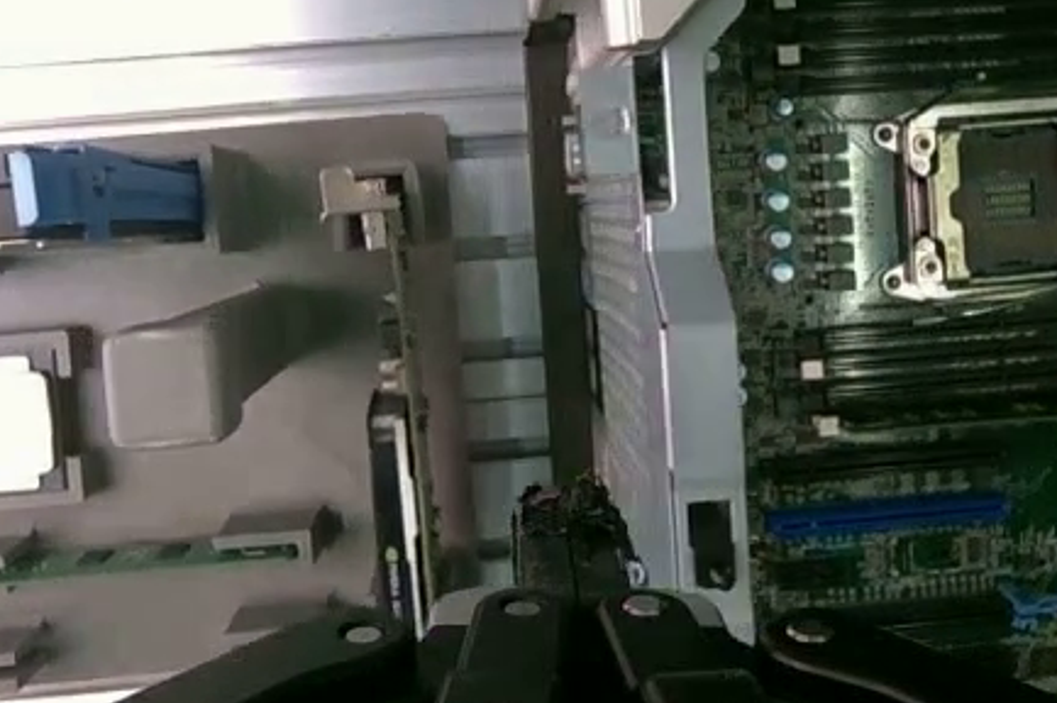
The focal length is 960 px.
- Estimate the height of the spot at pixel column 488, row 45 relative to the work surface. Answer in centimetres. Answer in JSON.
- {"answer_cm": 0.0}
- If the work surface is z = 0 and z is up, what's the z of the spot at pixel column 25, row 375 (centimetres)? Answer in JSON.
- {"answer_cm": 2.2}
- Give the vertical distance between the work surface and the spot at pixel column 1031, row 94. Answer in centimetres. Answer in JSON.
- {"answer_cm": 1.5}
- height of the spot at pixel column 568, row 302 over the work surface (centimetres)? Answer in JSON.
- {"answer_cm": 1.5}
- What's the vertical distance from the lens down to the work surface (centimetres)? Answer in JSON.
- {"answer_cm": 37.4}
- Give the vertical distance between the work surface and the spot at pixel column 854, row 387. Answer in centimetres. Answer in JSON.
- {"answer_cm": 1.7}
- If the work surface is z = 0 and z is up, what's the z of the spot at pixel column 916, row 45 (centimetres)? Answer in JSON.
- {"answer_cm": 1.6}
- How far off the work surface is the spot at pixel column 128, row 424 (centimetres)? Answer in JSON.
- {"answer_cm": 14.5}
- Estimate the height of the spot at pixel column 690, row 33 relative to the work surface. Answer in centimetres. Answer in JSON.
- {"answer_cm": 15.1}
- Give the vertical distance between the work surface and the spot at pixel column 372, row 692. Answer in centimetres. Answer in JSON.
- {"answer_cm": 27.8}
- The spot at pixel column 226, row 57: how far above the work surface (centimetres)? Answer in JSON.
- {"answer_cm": 0.0}
